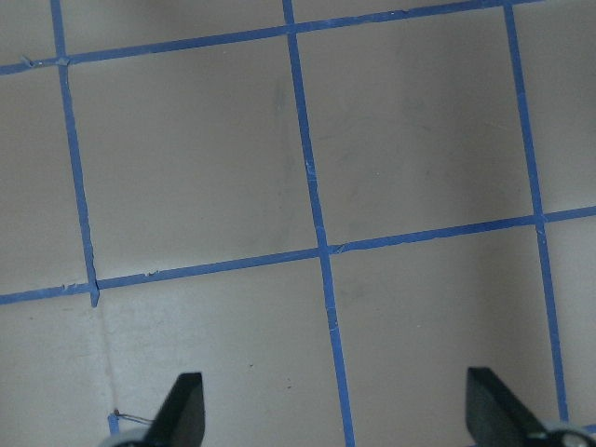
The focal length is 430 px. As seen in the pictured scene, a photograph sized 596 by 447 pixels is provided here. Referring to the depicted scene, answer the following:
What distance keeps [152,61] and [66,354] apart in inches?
12.72

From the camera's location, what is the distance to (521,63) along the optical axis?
46.9cm

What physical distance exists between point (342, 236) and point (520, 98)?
24.4 centimetres

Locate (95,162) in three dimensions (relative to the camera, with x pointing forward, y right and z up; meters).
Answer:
(0.457, -0.216, 0.065)

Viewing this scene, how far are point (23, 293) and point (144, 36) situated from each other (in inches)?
11.83

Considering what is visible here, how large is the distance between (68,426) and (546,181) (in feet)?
1.900

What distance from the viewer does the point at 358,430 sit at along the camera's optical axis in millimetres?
470

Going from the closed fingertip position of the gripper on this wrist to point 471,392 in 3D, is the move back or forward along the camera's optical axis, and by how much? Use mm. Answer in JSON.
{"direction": "back", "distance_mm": 19}

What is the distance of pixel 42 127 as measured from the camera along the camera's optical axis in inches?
17.89

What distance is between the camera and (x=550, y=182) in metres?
0.472

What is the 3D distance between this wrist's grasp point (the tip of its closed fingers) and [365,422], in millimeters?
353

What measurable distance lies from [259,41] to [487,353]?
41.7 cm

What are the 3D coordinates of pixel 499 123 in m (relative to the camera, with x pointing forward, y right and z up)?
(0.469, 0.216, 0.109)

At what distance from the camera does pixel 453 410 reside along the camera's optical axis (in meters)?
0.472

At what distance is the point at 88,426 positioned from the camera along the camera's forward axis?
461mm

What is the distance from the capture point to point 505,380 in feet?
1.554

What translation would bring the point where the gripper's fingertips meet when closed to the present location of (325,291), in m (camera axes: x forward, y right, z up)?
(0.306, 0.016, -0.015)

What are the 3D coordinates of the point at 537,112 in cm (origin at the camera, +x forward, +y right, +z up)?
(47.0, 25.9, 12.1)

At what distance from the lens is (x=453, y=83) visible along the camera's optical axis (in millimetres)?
467

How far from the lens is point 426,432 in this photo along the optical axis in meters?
0.472

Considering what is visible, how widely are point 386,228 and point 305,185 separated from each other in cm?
9.9

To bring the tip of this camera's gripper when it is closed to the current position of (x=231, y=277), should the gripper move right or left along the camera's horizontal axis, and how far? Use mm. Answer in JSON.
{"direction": "left", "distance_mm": 85}
